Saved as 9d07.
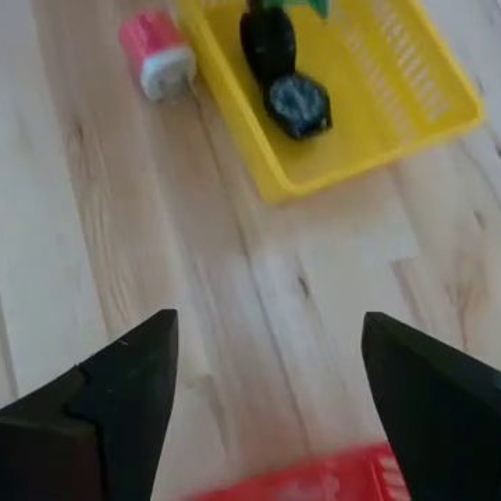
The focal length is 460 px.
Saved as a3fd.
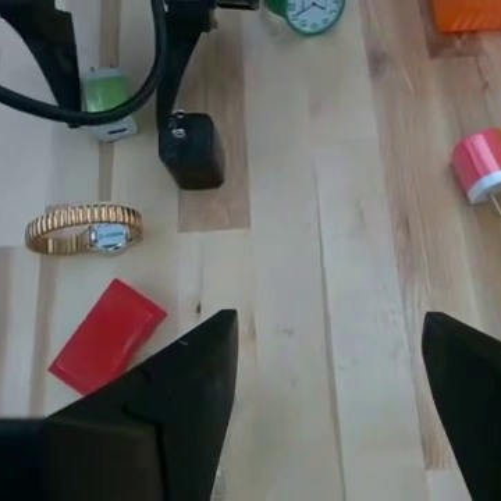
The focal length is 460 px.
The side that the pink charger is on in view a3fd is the right.
